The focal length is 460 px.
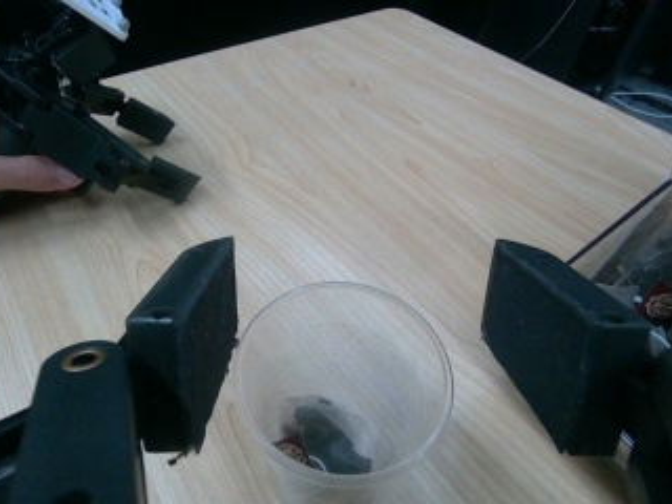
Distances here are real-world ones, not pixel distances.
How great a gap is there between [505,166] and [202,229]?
25.1 cm

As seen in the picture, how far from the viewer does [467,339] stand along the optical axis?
0.878 feet

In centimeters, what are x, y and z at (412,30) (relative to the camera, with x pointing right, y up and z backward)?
(9.5, 27.7, -57.2)

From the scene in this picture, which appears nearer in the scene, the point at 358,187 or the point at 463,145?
the point at 358,187

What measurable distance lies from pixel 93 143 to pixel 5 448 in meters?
0.238

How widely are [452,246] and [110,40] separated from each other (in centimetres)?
25.2

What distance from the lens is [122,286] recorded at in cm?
27.3

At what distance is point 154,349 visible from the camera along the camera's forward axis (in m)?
0.067

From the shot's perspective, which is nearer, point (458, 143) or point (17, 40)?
point (17, 40)

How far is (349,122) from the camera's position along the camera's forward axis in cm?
41.6

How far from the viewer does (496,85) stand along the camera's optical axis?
486mm

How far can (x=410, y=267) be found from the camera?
0.302m

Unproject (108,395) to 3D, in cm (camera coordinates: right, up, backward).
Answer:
(-2.9, -1.8, -5.7)

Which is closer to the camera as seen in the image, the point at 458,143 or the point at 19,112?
the point at 19,112

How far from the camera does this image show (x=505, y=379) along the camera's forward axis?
252 millimetres

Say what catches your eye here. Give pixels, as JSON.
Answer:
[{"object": "small dark pod", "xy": [328, 435]}, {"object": "clear plastic cup", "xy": [345, 387]}]

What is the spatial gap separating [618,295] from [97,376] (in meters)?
0.205

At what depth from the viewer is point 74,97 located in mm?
266
